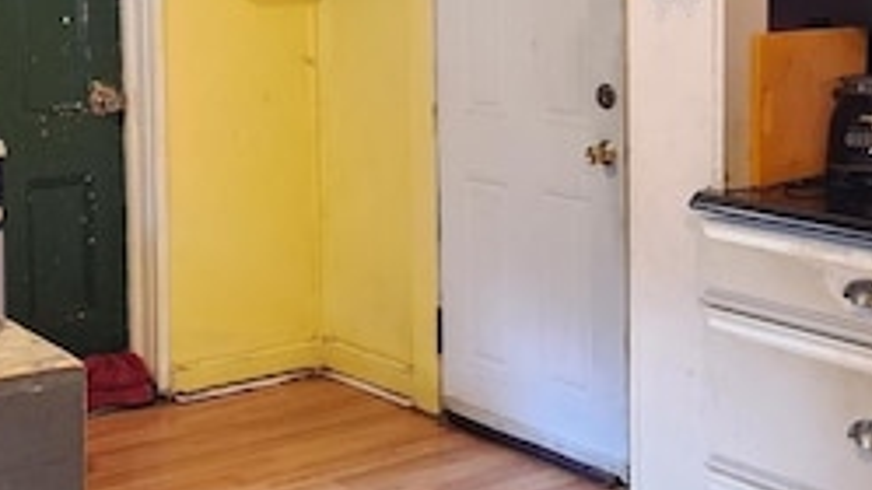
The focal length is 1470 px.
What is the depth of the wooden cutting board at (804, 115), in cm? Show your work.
Endpoints: (802, 28), (802, 180)
True size ≈ 27.8 cm
Size in the image = 180 − 28 = 152 px
Distance from the camera = focal length × true size / size in the image = 1470 × 27.8 / 152 = 268.9 cm
